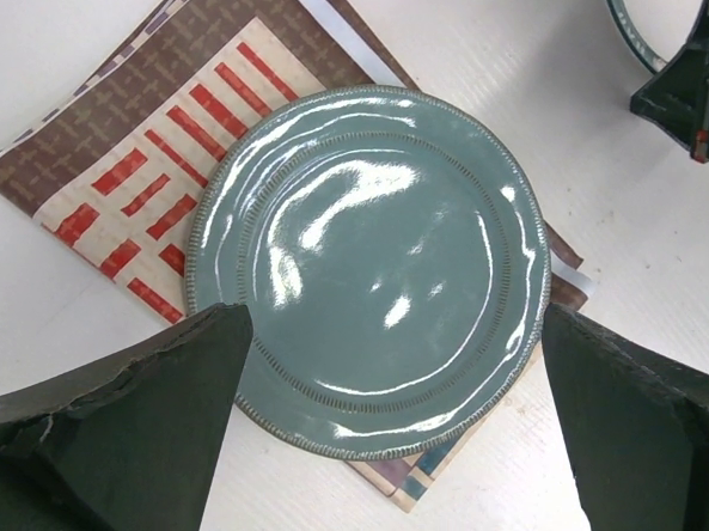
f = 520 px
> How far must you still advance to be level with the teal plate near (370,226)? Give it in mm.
143mm forward.
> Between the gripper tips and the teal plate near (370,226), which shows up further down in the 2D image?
The gripper tips are further down in the 2D image.
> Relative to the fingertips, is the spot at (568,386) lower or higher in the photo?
The spot at (568,386) is lower in the photo.
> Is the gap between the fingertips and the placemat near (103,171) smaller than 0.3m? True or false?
True.
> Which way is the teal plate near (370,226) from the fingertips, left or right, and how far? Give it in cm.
1.8cm left or so.
